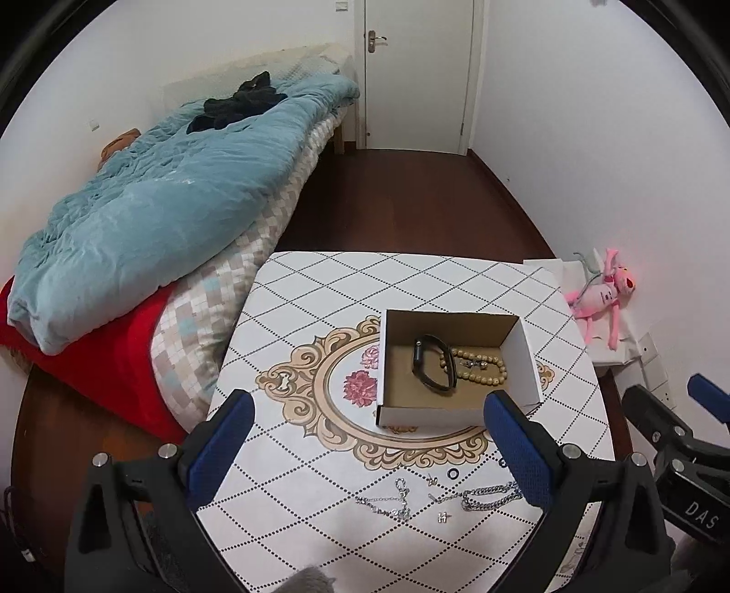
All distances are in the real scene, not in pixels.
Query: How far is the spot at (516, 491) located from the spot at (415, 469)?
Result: 12.7 cm.
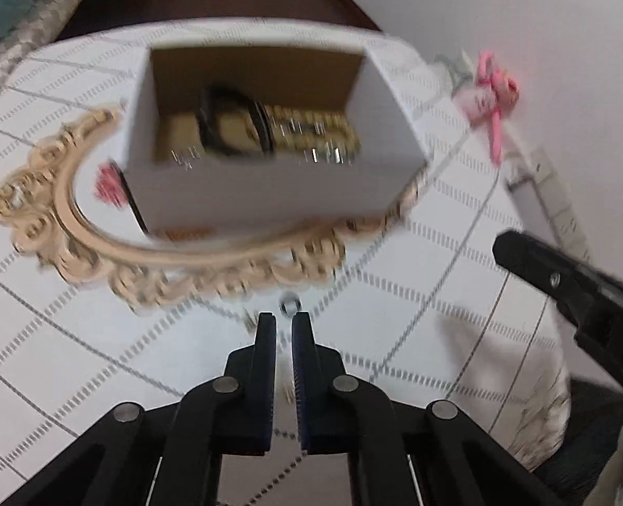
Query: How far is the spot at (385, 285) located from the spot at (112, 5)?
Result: 172.6 cm.
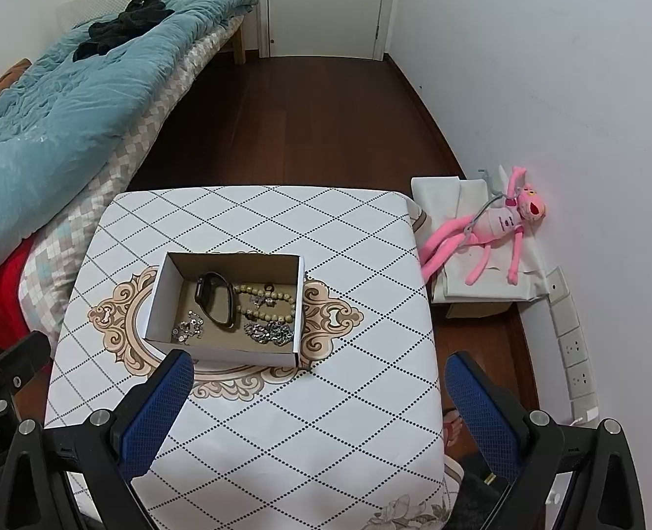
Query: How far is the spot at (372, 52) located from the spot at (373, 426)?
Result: 234.9 cm.
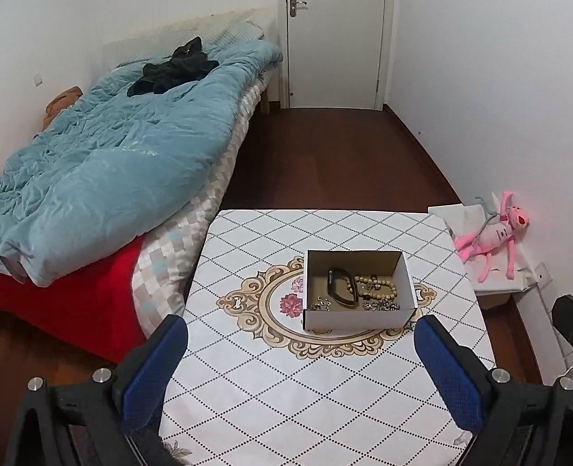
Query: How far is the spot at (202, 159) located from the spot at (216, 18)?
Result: 174.7 cm.
